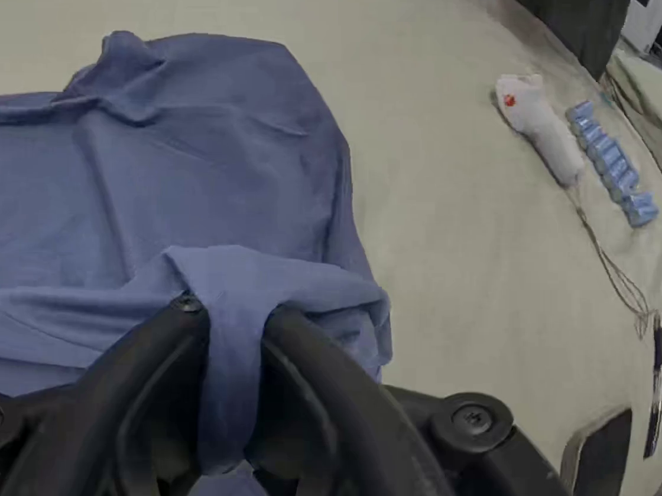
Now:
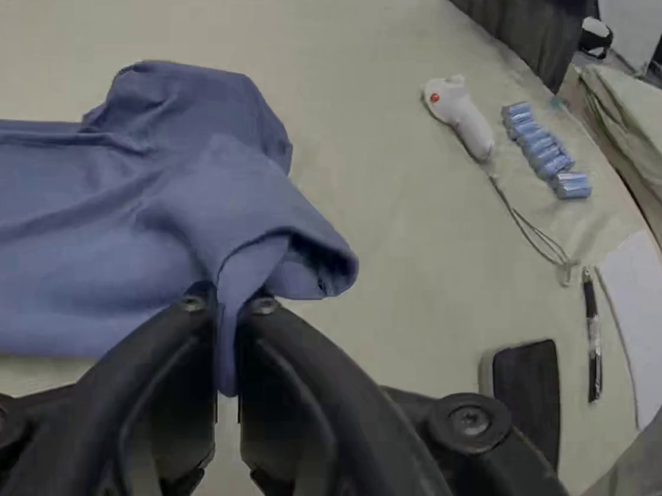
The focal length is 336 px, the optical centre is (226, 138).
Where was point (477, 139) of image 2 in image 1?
[561, 157]
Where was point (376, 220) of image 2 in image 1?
[470, 283]
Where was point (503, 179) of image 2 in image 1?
[586, 207]
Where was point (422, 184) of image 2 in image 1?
[512, 222]
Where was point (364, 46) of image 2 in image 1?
[411, 26]
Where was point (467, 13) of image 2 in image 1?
out of view
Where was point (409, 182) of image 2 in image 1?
[499, 221]
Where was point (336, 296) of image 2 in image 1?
hidden
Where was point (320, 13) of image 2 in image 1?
out of view
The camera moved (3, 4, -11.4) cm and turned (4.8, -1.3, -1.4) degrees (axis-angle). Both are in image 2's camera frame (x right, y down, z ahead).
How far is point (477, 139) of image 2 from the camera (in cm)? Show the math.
Match in image 1: (561, 157)
Lens distortion: too large to triangulate
Depth by eye ≈ 30.8 cm
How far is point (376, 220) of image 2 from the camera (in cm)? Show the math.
Match in image 1: (470, 283)
Lens distortion: too large to triangulate
Depth by eye ≈ 27.0 cm
